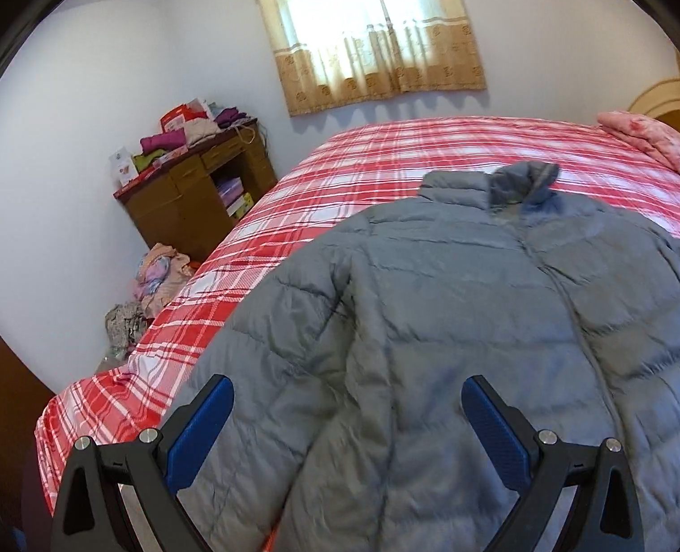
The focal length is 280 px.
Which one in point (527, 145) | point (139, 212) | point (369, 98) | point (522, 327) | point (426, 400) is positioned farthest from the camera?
point (369, 98)

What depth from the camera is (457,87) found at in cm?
148.3

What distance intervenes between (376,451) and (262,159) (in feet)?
7.51

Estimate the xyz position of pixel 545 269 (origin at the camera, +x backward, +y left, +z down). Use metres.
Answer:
(-0.220, -0.204, -0.010)

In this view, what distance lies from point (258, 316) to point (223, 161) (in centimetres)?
178.1

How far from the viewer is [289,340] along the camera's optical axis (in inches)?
8.72

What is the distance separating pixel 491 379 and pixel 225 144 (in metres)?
2.01

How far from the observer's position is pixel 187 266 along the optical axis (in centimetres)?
150.0

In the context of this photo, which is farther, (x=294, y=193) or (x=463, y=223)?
(x=294, y=193)

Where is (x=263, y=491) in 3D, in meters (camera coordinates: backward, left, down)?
(-0.142, 0.054, 0.147)

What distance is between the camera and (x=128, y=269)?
143.2cm

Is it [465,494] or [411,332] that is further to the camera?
[411,332]

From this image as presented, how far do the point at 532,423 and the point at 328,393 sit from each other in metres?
0.15

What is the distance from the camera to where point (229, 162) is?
187.6 cm

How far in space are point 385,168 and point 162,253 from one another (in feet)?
4.71

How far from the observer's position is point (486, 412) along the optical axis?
8.1 centimetres

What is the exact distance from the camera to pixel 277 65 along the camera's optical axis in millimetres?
1614

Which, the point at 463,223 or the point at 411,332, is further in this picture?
the point at 463,223

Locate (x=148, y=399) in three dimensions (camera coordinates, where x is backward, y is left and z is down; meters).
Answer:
(-0.242, 0.225, 0.138)

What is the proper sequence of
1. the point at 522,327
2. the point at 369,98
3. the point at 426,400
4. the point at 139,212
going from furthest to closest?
the point at 369,98 → the point at 139,212 → the point at 522,327 → the point at 426,400

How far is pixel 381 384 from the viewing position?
0.511 feet

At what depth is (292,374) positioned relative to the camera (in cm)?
20.4

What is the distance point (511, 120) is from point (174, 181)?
167.7 cm
